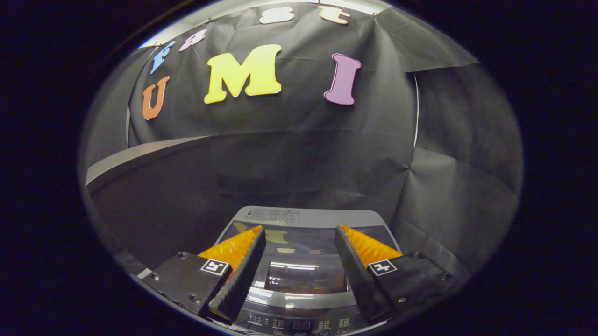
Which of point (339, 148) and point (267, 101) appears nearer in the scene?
point (267, 101)

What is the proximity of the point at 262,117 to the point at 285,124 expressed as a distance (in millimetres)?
98

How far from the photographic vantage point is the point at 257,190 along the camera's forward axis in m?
0.716

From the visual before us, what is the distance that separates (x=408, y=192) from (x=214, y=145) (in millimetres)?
915

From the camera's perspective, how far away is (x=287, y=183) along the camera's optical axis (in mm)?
706

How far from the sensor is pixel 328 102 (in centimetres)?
54.7

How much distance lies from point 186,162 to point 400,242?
863mm

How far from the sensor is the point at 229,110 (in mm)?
534

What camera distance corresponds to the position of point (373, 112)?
55.2 centimetres

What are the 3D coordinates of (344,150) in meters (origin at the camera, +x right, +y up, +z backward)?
(0.181, 0.098, -0.640)

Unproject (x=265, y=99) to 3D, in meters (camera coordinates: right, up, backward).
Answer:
(-0.150, 0.326, -0.523)

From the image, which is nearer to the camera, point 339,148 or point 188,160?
point 188,160

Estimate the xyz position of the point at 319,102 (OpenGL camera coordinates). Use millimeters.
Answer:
(66, 314, -545)

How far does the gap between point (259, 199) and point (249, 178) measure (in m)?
0.140

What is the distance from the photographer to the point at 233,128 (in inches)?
22.55

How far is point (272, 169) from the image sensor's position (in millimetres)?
671

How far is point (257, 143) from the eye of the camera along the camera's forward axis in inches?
24.12

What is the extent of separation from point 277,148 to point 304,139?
12.1 cm

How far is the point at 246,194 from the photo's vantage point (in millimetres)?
725

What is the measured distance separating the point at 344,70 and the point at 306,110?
274mm

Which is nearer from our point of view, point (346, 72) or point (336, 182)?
point (346, 72)
